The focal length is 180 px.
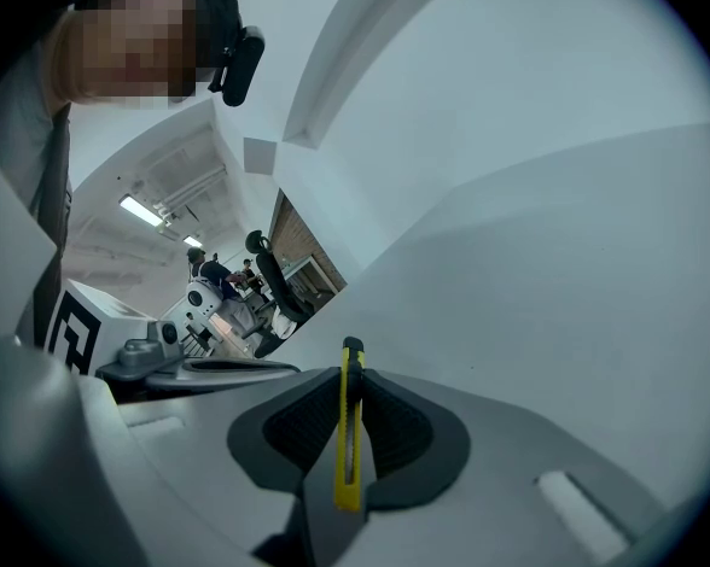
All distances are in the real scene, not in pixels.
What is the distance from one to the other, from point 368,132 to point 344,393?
90.9 cm

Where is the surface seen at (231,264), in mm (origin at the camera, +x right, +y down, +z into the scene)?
(-3581, -535, 4681)

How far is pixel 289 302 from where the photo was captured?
1.35m

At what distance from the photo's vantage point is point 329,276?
8.097ft

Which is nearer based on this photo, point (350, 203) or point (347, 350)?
point (347, 350)

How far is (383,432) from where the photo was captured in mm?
77

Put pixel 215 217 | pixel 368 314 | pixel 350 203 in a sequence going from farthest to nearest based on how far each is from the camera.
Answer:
pixel 215 217 > pixel 350 203 > pixel 368 314

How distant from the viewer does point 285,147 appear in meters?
0.88

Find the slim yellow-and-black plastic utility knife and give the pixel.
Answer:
[349, 439]

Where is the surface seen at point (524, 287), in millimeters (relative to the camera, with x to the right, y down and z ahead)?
(139, 4, 117)

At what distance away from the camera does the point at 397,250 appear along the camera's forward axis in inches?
15.90

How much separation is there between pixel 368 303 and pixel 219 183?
14.596 ft

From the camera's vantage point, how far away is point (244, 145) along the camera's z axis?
2.731 feet

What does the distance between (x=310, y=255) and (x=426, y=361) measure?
234.4cm

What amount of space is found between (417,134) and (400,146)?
93 mm

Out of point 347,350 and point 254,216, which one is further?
point 254,216

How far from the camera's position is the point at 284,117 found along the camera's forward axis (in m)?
0.71

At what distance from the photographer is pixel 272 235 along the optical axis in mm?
2958
